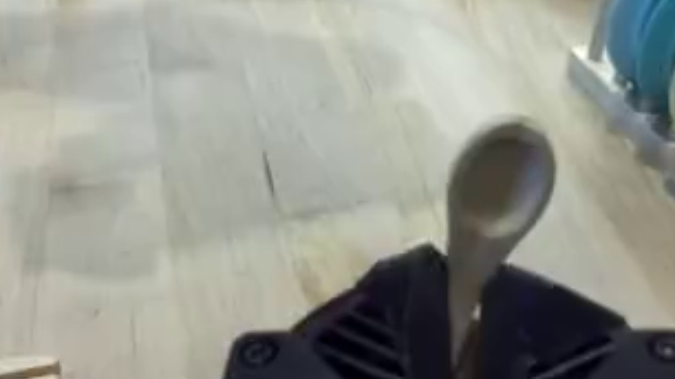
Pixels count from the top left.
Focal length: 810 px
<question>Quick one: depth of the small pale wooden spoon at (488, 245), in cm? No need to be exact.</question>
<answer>20 centimetres</answer>
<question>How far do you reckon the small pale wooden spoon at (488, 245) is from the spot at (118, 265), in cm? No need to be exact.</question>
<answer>18 centimetres</answer>
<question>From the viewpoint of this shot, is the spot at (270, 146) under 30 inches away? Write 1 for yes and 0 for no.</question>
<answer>1</answer>
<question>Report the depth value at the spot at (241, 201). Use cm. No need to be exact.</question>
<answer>36 centimetres</answer>
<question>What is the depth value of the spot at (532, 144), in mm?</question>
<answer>192 millimetres</answer>
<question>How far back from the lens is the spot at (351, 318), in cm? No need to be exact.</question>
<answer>16 centimetres</answer>
